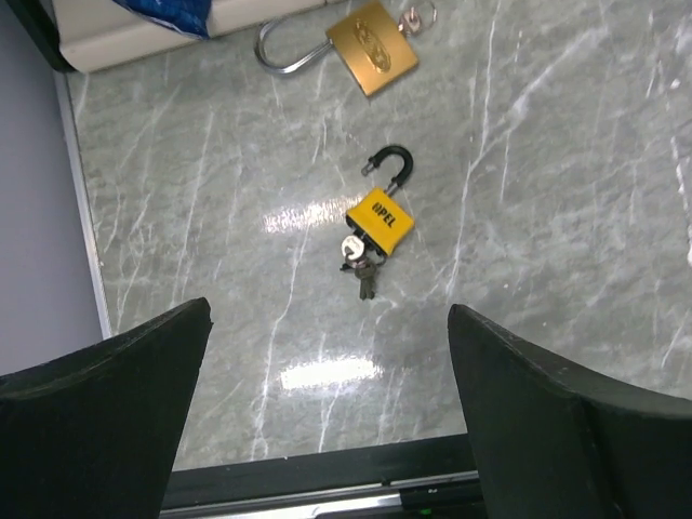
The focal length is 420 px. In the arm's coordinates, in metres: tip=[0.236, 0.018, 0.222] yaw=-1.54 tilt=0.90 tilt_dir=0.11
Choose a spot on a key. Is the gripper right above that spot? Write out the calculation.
Key: at (366, 273)
Where the gripper would land: (364, 287)
Offset right in the picture ≈ 0.001 m
Offset up in the picture ≈ 0.012 m
Picture right, in the arm's axes = (cos(yaw), sin(yaw)) = (cos(-1.54), sin(-1.54)) = (0.031, -1.000)
Picture up, in the arm's axes = (-sin(yaw), cos(yaw)) = (1.000, 0.031)
Move = offset right × picture right + offset up × picture up = 0.001 × (0.031, -1.000) + 0.012 × (1.000, 0.031) = (0.012, -0.001) m
Goal = tip + move = (0.236, 0.018) + (0.012, -0.001) = (0.248, 0.017) m
Distance to move = √(0.012² + (-0.001)²) = 0.012 m
Lined up (within 0.02 m)? 0.012 < 0.02, so yes
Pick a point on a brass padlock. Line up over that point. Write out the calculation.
Brass padlock: at (373, 48)
Where the gripper would land: (364, 287)
Offset right in the picture ≈ 0.006 m
Offset up in the picture ≈ 0.197 m
Picture right, in the arm's axes = (cos(yaw), sin(yaw)) = (cos(-1.54), sin(-1.54)) = (0.031, -1.000)
Picture up, in the arm's axes = (-sin(yaw), cos(yaw)) = (1.000, 0.031)
Move = offset right × picture right + offset up × picture up = 0.006 × (0.031, -1.000) + 0.197 × (1.000, 0.031) = (0.197, 0.000) m
Goal = tip + move = (0.236, 0.018) + (0.197, 0.000) = (0.433, 0.018) m
Distance to move = √(0.197² + 0.000²) = 0.197 m
Lined up before the move (within 0.02 m)? 0.197 ≥ 0.02, so no
